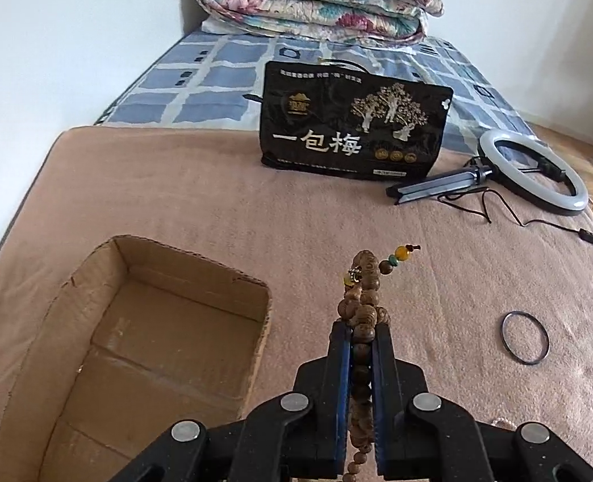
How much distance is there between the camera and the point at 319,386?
0.294ft

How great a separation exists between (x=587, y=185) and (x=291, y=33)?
1.477 metres

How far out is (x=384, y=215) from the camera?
434mm

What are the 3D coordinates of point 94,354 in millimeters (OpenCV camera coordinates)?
(-191, 101, 271)

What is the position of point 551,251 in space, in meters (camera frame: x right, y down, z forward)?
(0.375, 0.015, 0.419)

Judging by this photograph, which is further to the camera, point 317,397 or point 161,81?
point 161,81

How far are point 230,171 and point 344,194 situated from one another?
0.156m

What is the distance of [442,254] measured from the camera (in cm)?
39.7

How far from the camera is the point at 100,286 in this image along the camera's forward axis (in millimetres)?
290

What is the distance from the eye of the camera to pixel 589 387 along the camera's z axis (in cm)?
27.2

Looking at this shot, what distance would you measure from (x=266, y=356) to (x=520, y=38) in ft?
5.922

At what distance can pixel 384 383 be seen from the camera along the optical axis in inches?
3.39

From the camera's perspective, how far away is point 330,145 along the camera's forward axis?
43.5 centimetres

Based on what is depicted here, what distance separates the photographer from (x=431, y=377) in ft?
0.955

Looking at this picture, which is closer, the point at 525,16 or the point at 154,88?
the point at 154,88

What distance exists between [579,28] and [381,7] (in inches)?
49.64

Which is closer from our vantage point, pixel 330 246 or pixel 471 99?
pixel 330 246

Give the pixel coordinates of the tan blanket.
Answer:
(243, 216)
